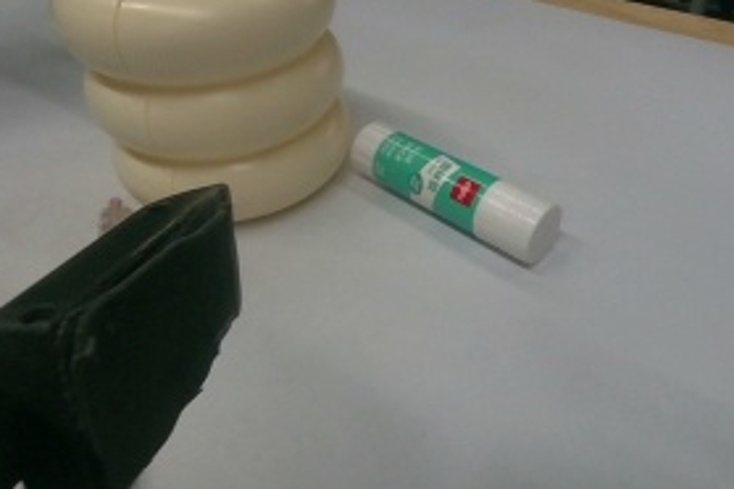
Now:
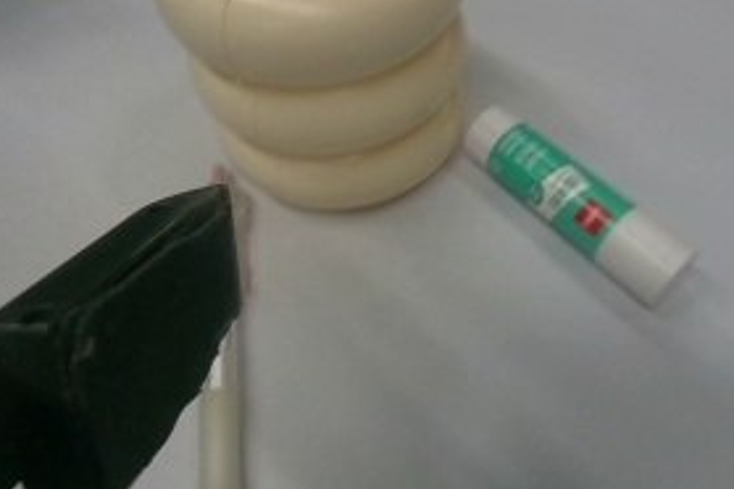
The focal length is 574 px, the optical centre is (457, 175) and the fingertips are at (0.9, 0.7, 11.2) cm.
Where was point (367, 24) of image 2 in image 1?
[245, 22]
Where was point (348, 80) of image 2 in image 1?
[232, 76]
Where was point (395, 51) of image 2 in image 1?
[273, 49]
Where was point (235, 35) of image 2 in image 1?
[125, 35]
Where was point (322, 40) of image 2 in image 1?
[205, 35]
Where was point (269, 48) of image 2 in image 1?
[157, 45]
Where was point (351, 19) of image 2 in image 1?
[230, 17]
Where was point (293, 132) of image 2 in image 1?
[184, 134]
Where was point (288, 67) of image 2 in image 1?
[174, 62]
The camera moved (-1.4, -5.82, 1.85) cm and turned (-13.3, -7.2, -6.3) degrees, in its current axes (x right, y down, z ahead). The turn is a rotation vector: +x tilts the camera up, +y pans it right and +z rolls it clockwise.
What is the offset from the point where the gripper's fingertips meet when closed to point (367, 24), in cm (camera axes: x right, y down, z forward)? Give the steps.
Match in image 1: (245, 22)
Lens distortion: small
Corrected for the turn = (245, 22) rotated by (13.3, 7.2, 6.3) degrees = (334, -145)
Disparity in y = -145 − 24 = -169 px
Pixels from centre = -145 − 175 = -320 px
Depth = (focal length × move down − pixels from centre × move ahead) / disparity = (574 × (-5.82) − (-320) × 1.85) / (-169) = (-3340.68 − (-592)) / (-169) = -2748.68 / (-169) = 16.3 cm
Right of the camera = (x − centre x) × depth / focal length = (367 − 457) × 16.3 / 574 = -2.6 cm
Down from the camera = (y − centre y) × depth / focal length = (24 − 175) × 16.3 / 574 = -4.3 cm
From the fingertips = (right, down, depth) − fingertips = (-2.6, -4.3, 16.3) − (0.9, 0.7, 11.2) = (-3.5, -5.0, 5.1) cm
Would closing now pinch that exact spot? no
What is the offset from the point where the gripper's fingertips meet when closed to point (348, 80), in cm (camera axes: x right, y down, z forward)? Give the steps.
Match in image 1: (232, 76)
Lens distortion: small
Corrected for the turn = (232, 76) rotated by (13.3, 7.2, 6.3) degrees = (318, -84)
Disparity in y = -84 − 80 = -164 px
Pixels from centre = -84 − 175 = -259 px
Depth = (focal length × move down − pixels from centre × move ahead) / disparity = (574 × (-5.82) − (-259) × 1.85) / (-164) = (-3340.68 − (-479.15)) / (-164) = -2861.53 / (-164) = 17.4 cm
Right of the camera = (x − centre x) × depth / focal length = (348 − 457) × 17.4 / 574 = -3.3 cm
Down from the camera = (y − centre y) × depth / focal length = (80 − 175) × 17.4 / 574 = -2.9 cm
From the fingertips = (right, down, depth) − fingertips = (-3.3, -2.9, 17.4) − (0.9, 0.7, 11.2) = (-4.2, -3.6, 6.2) cm
Would closing now pinch that exact spot? no
